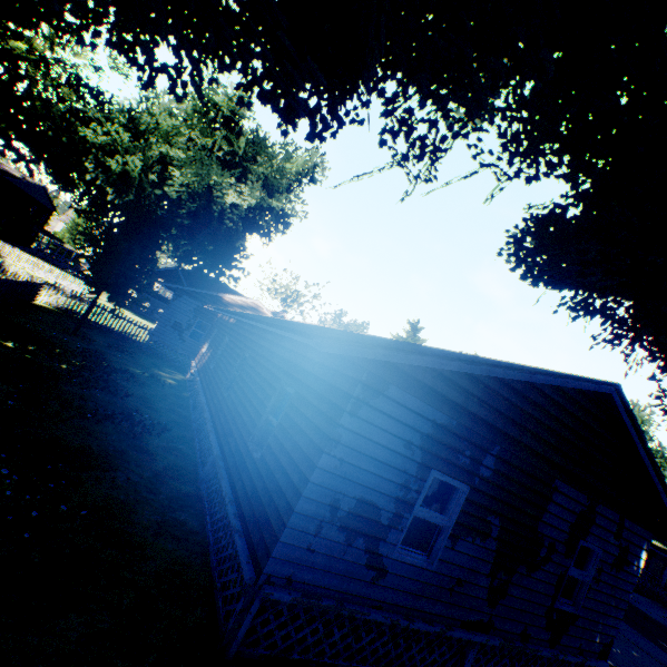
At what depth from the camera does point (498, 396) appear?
6.72 metres

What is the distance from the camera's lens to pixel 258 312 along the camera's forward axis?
2675 cm

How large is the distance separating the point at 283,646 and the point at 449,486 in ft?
37.0

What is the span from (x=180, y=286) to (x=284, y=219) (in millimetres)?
20935

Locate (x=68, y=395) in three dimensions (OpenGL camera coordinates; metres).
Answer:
(-7.97, -1.88, -10.78)

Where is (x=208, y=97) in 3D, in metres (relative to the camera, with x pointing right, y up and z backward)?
(-14.01, 26.54, -39.85)

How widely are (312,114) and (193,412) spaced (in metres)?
12.5

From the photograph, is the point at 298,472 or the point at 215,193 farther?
the point at 215,193

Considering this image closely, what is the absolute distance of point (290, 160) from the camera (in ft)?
141

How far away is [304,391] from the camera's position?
22.9 ft

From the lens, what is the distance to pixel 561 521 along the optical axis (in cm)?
786

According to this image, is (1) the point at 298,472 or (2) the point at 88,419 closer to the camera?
(1) the point at 298,472

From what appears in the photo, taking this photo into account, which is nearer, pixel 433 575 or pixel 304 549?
pixel 304 549

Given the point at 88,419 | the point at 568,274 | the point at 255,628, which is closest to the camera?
the point at 255,628

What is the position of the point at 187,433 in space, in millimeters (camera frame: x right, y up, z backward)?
(-5242, -3604, -12879)

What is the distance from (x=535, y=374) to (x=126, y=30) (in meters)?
7.93

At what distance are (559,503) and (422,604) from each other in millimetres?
3764

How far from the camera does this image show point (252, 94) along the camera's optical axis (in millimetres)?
6767

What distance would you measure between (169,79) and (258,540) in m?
7.52

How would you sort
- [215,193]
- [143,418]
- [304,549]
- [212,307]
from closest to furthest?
[304,549] < [143,418] < [212,307] < [215,193]

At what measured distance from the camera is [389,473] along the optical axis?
587 cm

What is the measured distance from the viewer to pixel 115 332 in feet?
76.1

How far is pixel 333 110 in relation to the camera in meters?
7.63
